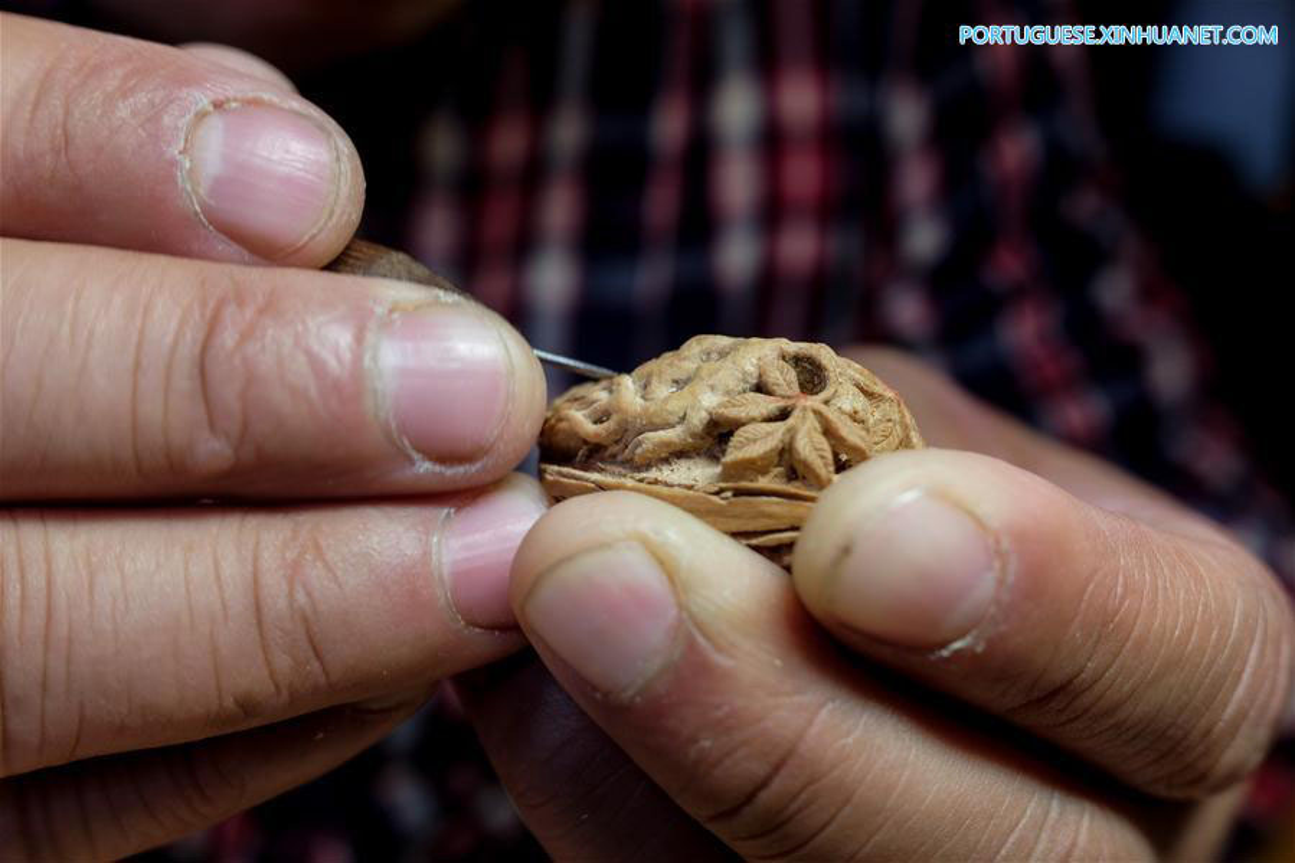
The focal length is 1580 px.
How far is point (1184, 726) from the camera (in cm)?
14.3
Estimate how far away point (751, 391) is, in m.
0.135
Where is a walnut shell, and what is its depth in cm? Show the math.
Position in the image: (725, 434)
Edge pixels: (540, 443), (915, 422)
Size in pixels = √((915 − 540)² + (443 − 422)²) = 376 px
Real size ≈ 3.2 cm
Distance = focal length × real size / size in pixels = 1580 × 3.2 / 376 = 13.4 cm
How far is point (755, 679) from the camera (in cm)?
12.6
